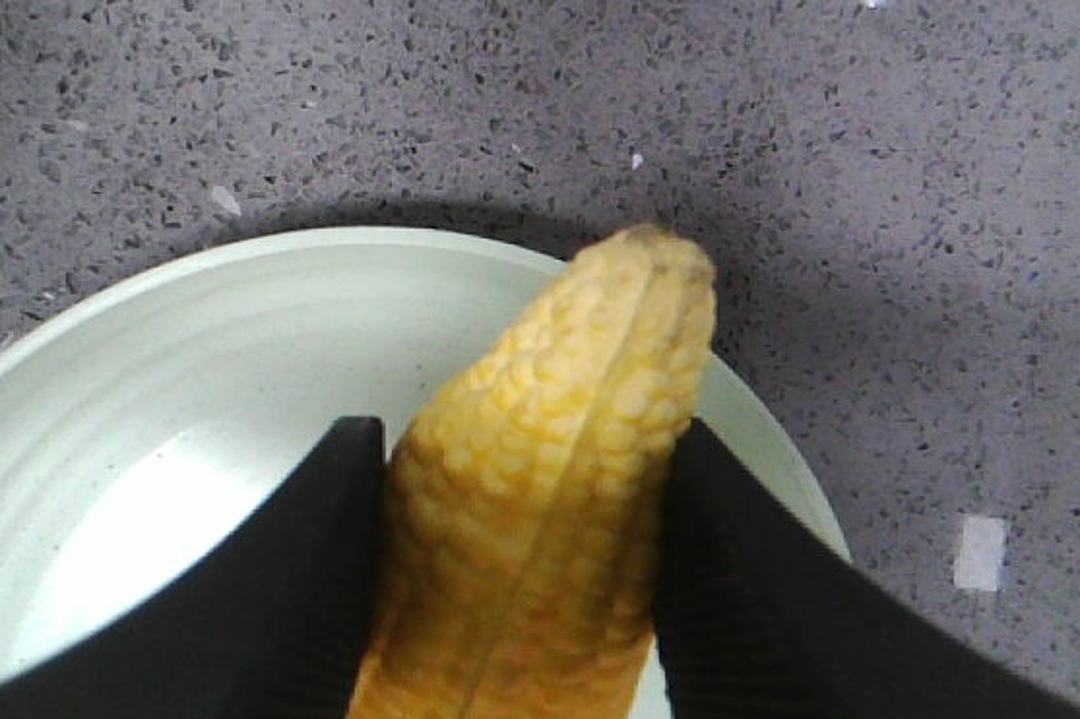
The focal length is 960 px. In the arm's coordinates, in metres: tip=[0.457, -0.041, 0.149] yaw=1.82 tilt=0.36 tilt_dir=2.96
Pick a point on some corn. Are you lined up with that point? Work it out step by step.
Corn: pixel (512, 632)
Going straight down, the gripper lands at: (526, 486)
Error right in the image ≈ -0.005 m
Error up in the image ≈ -0.011 m
Image right, in the arm's axes = (cos(yaw), sin(yaw)) = (cos(1.82), sin(1.82)) = (-0.247, 0.969)
Image up, in the arm's axes = (-sin(yaw), cos(yaw)) = (-0.969, -0.247)
Move = error right * image right + error up * image up = -0.005 * (-0.247, 0.969) + (-0.011) * (-0.969, -0.247) = (0.012, -0.002) m
Goal = tip + move = (0.457, -0.041) + (0.012, -0.002) = (0.469, -0.043) m
Distance to move = sqrt(0.012^2 + (-0.002)^2) = 0.012 m
Lined up (within 0.02 m)? 0.012 < 0.02, so yes
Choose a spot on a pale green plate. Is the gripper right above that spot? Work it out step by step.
Pale green plate: pixel (125, 435)
Going straight down, the gripper lands at: (526, 486)
Error right in the image ≈ -0.065 m
Error up in the image ≈ -0.011 m, ignoring height (the point only appears above the landing spot because of the viewpoint)
Image right, in the arm's axes = (cos(yaw), sin(yaw)) = (cos(1.82), sin(1.82)) = (-0.247, 0.969)
Image up, in the arm's axes = (-sin(yaw), cos(yaw)) = (-0.969, -0.247)
Move = error right * image right + error up * image up = -0.065 * (-0.247, 0.969) + (-0.011) * (-0.969, -0.247) = (0.027, -0.060) m
Goal = tip + move = (0.457, -0.041) + (0.027, -0.060) = (0.484, -0.101) m
Distance to move = sqrt(0.027^2 + (-0.060)^2) = 0.066 m
Lined up (within 0.02 m)? 0.066 >= 0.02, so no
